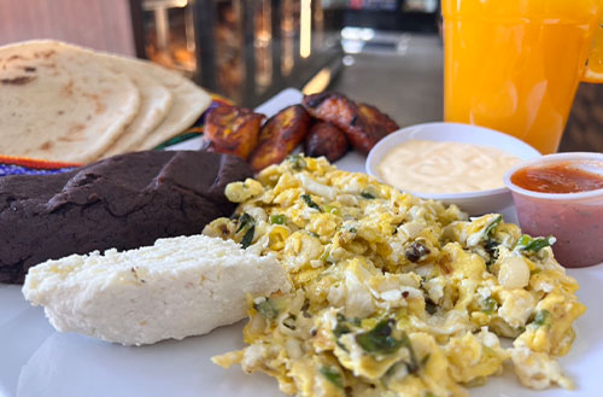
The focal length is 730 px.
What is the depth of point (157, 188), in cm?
29.1
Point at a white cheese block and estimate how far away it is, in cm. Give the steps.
Pixel: (153, 289)
Endpoints: (28, 298), (286, 276)
Apparent span = sqrt((286 - 28)^2 + (298 - 276)^2) = 259 px
Physical span: about 8.7 cm
Distance = focal length * physical span / apparent span = 730 * 8.7 / 259 = 24.5 cm
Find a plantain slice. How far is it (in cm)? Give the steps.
Pixel: (280, 136)
Endpoints: (253, 168), (304, 109)
Apparent span = sqrt((304 - 253)^2 + (168 - 109)^2) = 78 px
Physical span: about 3.9 cm
Distance = focal length * physical span / apparent span = 730 * 3.9 / 78 = 36.5 cm
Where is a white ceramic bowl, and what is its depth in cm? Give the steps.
Pixel: (464, 138)
Endpoints: (376, 144), (539, 156)
Apparent span = sqrt((539 - 376)^2 + (156 - 144)^2) = 163 px
Physical span: about 7.8 cm
Distance = focal length * physical span / apparent span = 730 * 7.8 / 163 = 34.9 cm
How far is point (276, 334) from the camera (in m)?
0.244
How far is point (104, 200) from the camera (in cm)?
28.2
